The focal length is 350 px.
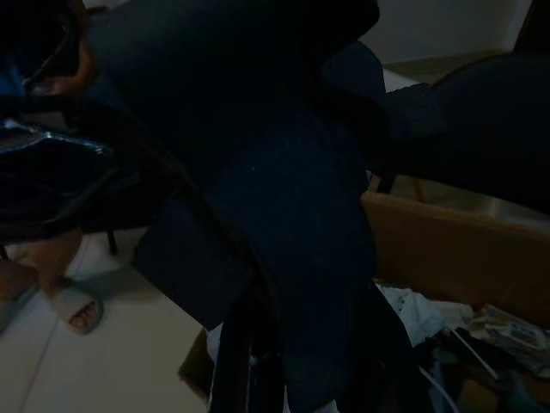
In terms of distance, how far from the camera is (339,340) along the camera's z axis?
2.52 inches

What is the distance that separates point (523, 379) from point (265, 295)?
1.316 feet

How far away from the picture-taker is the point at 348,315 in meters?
0.064

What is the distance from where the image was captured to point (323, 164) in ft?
0.200

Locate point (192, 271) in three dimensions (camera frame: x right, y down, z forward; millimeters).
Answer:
(-16, 14, 69)

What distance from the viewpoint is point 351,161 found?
0.070m

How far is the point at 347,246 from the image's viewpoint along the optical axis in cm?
6.1

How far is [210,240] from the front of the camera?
6.5 centimetres

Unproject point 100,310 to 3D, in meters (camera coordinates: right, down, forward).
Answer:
(-0.492, 0.312, 0.984)

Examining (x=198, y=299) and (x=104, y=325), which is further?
(x=104, y=325)

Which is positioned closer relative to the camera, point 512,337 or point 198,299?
point 198,299

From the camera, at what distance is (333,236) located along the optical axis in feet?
0.199

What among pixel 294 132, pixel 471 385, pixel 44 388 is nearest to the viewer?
pixel 294 132

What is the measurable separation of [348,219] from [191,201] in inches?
1.13

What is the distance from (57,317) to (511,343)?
111.1 centimetres

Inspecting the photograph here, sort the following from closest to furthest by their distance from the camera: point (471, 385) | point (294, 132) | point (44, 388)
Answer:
point (294, 132), point (471, 385), point (44, 388)

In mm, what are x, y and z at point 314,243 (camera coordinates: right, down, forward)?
(7, 8, 60)

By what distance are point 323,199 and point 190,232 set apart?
2.5cm

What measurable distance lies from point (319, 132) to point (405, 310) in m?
0.347

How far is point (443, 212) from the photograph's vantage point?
15.36 inches

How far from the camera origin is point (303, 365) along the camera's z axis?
2.51 inches

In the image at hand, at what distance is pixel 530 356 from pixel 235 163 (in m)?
0.432

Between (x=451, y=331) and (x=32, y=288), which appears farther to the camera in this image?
(x=32, y=288)
